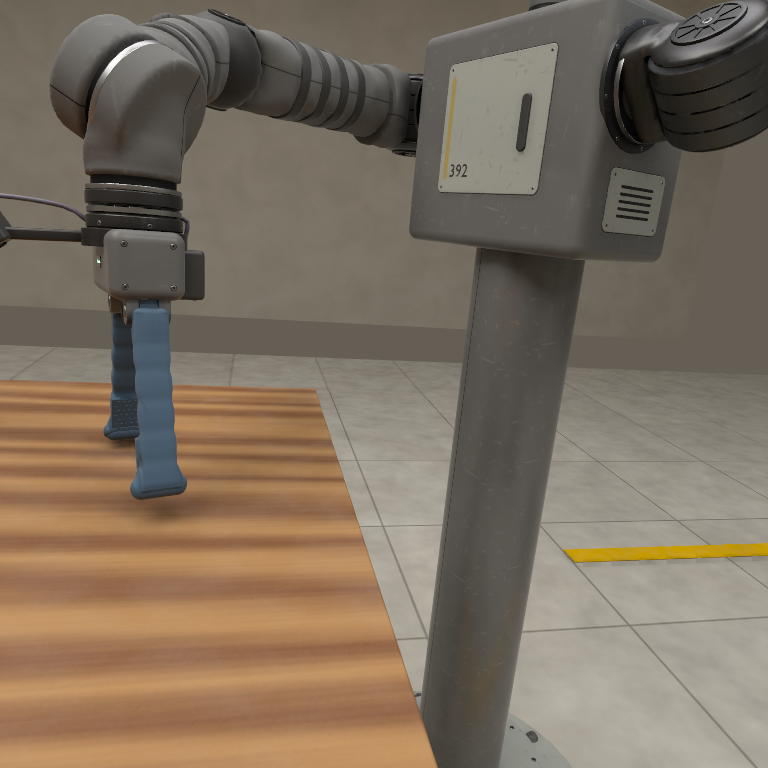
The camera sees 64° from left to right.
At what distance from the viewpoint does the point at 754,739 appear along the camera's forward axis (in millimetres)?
1375

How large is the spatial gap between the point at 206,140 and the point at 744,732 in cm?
563.0

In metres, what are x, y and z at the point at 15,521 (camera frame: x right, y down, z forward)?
(-0.235, 0.088, 0.389)

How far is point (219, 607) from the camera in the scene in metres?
0.324

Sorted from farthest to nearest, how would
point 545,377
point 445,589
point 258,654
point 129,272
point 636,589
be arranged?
point 636,589, point 445,589, point 545,377, point 129,272, point 258,654

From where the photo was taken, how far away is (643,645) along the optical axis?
1661 mm

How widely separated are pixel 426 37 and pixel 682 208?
10.716 feet

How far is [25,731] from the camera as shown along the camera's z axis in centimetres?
24.0

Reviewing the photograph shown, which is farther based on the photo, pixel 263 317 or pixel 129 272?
pixel 263 317

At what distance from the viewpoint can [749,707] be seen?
1.470 metres

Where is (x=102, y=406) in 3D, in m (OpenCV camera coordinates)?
(-0.283, 0.023, 0.613)

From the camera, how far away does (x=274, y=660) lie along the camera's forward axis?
289 millimetres

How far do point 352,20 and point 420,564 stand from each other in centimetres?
521.8

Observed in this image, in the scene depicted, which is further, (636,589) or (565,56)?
(636,589)

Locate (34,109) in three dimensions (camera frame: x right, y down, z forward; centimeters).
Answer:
(-296.5, -232.9, 517.8)

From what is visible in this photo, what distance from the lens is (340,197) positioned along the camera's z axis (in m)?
5.866

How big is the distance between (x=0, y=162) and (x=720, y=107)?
6.121 metres

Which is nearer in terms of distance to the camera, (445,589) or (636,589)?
(445,589)

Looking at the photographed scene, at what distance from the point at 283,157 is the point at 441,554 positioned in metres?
5.368

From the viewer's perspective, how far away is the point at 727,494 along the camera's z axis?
273.7 centimetres

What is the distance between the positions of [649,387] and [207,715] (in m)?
4.843

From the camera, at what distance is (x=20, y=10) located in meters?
4.972

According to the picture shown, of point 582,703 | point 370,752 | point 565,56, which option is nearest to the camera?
point 370,752
